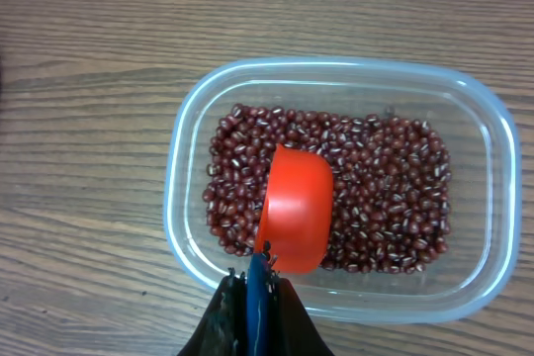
- Calculate the tool-frame translation, excluding approach, that aligns the gripper with the bowl at (342, 85).
Options: 37 millimeters left, then 46 millimeters down | 37 millimeters right, then 46 millimeters down | 37 millimeters left, then 46 millimeters up | 37 millimeters right, then 46 millimeters up
- 37 millimeters right, then 46 millimeters up
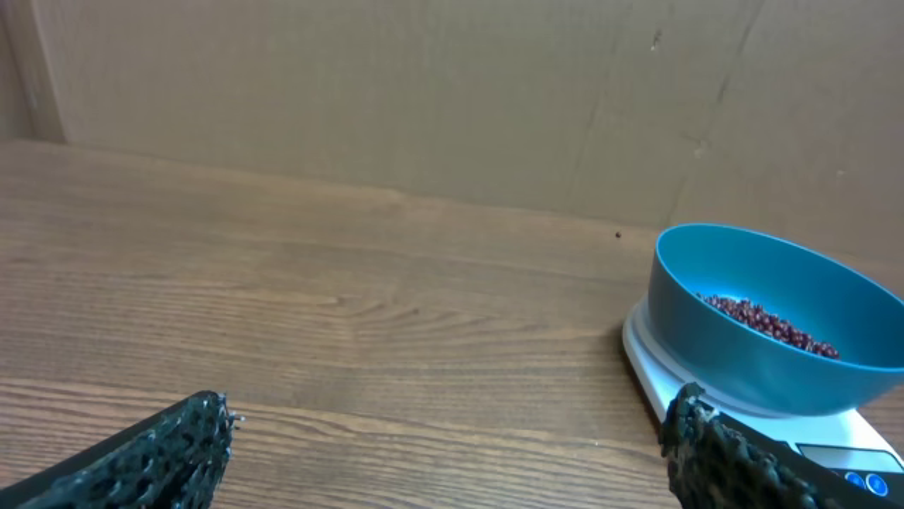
- Calculate the tool-frame translation, excluding approach, that aligns the gripper with the scale at (836, 440).
Options: 258 millimeters left, then 173 millimeters up | 258 millimeters right, then 173 millimeters down | 258 millimeters right, then 173 millimeters up | 258 millimeters left, then 173 millimeters down
- 258 millimeters right, then 173 millimeters down
